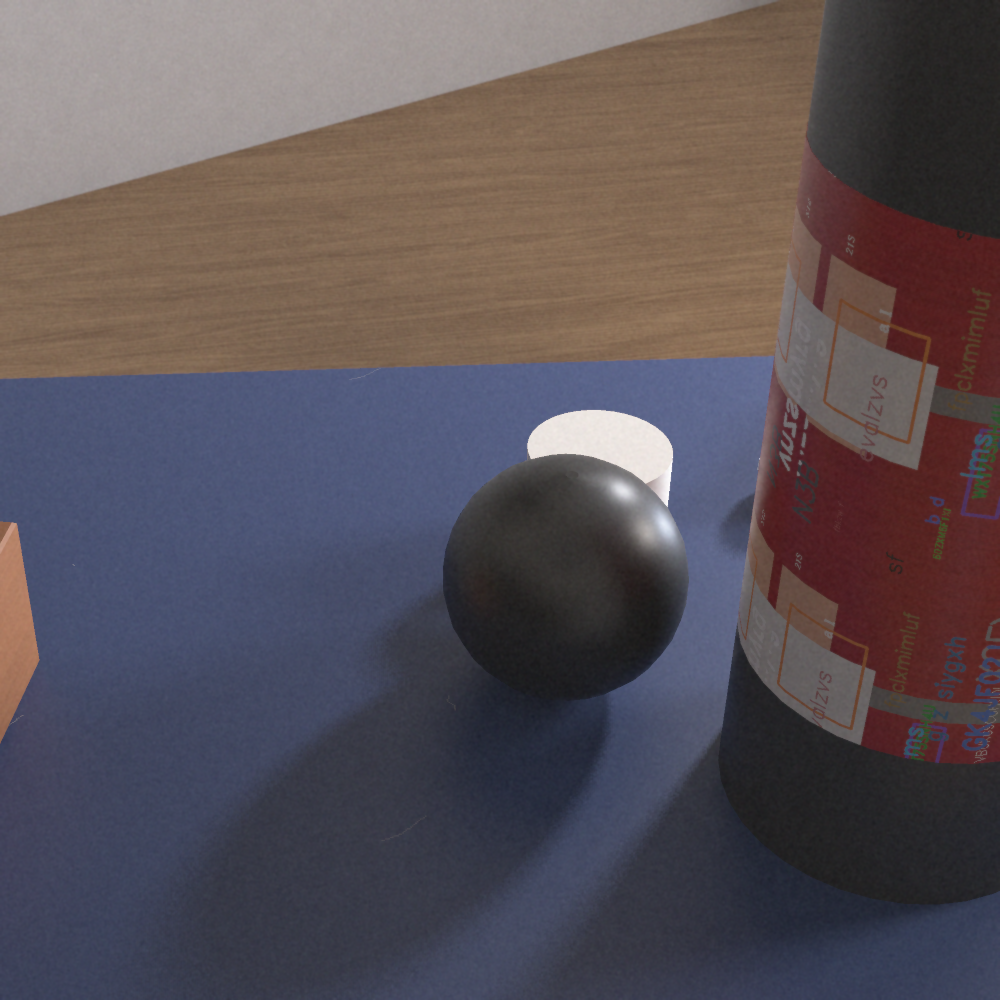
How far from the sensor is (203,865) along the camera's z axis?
353 mm

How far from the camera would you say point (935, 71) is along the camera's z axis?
0.847ft

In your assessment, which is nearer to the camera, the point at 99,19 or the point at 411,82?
the point at 99,19

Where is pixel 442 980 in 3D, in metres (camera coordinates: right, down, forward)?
(-0.011, 0.094, 0.330)

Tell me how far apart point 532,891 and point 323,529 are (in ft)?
0.448

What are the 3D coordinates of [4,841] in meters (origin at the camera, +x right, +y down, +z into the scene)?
(-0.105, 0.072, 0.356)

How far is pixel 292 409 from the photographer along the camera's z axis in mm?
500

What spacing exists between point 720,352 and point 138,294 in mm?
1208

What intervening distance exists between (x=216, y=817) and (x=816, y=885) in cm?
12.8

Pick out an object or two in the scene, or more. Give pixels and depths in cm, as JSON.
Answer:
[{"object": "ball", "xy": [565, 577], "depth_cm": 36.2}]

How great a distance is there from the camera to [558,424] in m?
0.439

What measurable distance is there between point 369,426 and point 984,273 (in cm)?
25.3

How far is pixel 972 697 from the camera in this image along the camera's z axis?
317mm

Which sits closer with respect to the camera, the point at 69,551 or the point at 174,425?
the point at 69,551

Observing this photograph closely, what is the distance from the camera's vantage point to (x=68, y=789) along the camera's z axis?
369 millimetres

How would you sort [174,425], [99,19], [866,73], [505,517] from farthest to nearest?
1. [99,19]
2. [174,425]
3. [505,517]
4. [866,73]

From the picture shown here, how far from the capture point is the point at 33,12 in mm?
3624

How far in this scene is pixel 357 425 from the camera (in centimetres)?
49.4
